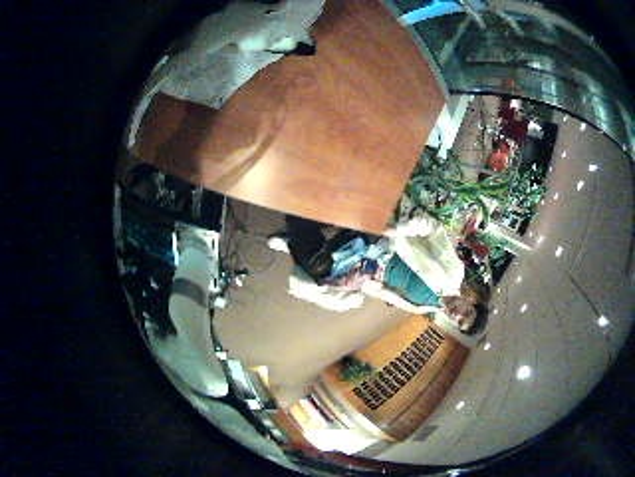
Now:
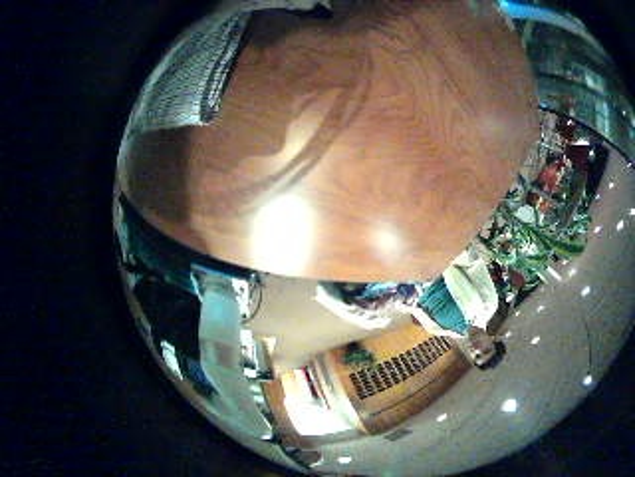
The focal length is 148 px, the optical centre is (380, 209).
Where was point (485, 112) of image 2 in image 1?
[372, 90]
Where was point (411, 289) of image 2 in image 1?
[374, 264]
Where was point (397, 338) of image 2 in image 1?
[388, 343]
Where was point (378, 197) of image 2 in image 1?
[305, 141]
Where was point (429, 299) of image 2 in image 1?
[392, 277]
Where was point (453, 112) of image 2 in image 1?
[345, 92]
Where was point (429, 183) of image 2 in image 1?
[338, 134]
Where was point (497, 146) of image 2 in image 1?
[392, 112]
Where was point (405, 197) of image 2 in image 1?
[323, 142]
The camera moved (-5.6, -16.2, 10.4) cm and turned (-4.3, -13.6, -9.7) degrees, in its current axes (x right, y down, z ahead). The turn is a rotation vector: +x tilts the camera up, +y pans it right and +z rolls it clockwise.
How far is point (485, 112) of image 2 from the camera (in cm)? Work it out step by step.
In image 1: (372, 90)
Lens distortion: too large to triangulate
Estimated depth ≈ 16.7 cm
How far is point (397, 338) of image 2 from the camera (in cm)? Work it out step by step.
In image 1: (388, 343)
Lens distortion: too large to triangulate
Estimated depth ≈ 354.6 cm
